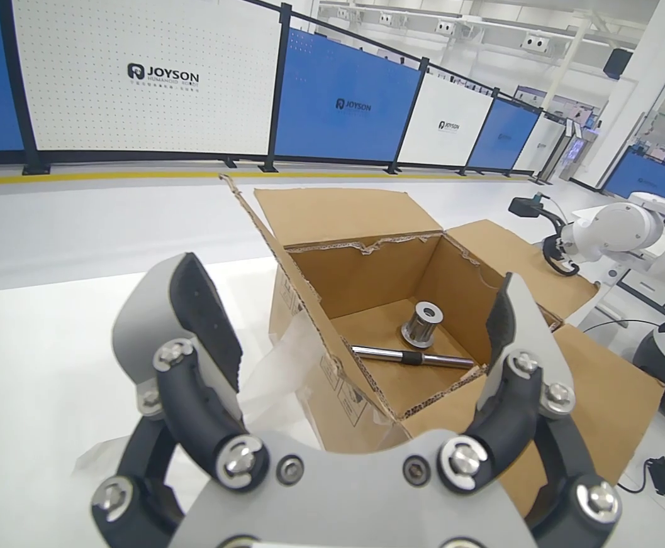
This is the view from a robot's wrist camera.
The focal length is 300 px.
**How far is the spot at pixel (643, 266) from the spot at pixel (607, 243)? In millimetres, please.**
About 58 millimetres.

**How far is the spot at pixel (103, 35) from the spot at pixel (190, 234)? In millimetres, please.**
About 1213 millimetres.

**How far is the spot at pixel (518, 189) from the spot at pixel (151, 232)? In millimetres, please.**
About 4682 millimetres.

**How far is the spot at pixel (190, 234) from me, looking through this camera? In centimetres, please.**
It's roughly 167.5 centimetres from the lens.

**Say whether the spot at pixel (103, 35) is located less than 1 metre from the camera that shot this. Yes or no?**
No.

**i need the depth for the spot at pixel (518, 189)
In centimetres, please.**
It's roughly 423.4 centimetres from the lens.

